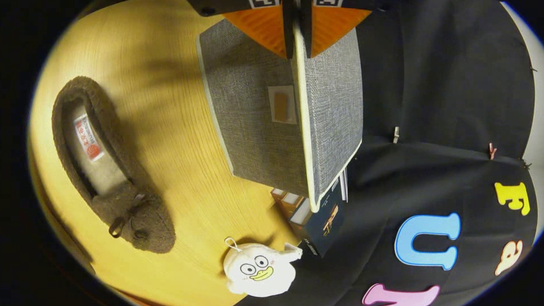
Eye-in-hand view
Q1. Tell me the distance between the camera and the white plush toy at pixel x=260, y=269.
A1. 11.7 inches.

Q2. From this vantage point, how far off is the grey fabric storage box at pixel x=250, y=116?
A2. 8.4 inches.

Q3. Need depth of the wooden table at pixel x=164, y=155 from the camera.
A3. 9.2 inches.

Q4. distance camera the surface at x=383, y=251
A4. 20.8 inches.

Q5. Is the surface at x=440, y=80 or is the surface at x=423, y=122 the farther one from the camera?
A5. The surface at x=423, y=122.

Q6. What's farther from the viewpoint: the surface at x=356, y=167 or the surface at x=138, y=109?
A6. The surface at x=356, y=167.

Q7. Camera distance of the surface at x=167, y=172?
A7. 9.5 inches.

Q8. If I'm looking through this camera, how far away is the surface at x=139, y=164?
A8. 8.1 inches.

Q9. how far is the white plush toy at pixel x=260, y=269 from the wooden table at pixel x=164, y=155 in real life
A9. 11.5 inches.

